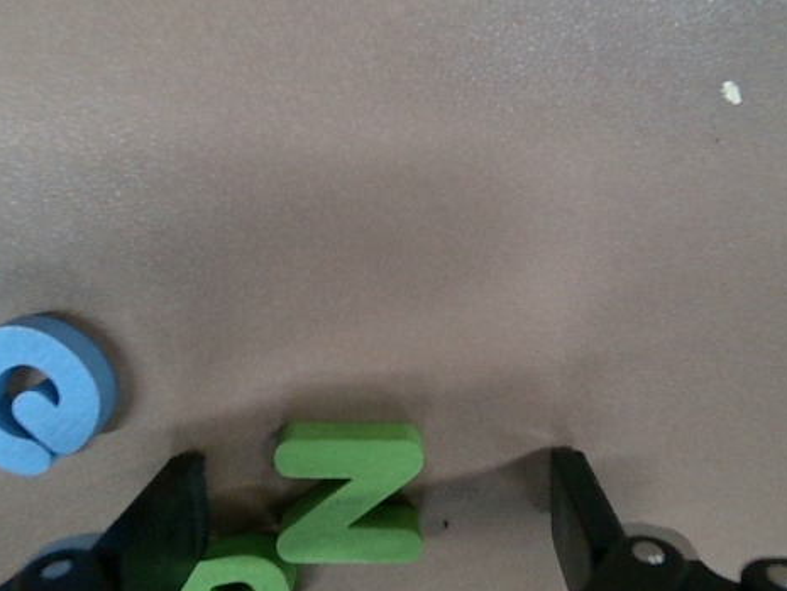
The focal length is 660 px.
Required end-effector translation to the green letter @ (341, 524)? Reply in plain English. To get to the green letter @ (341, 524): 0.7 cm to the left, 0.1 cm down and 2.3 cm back.
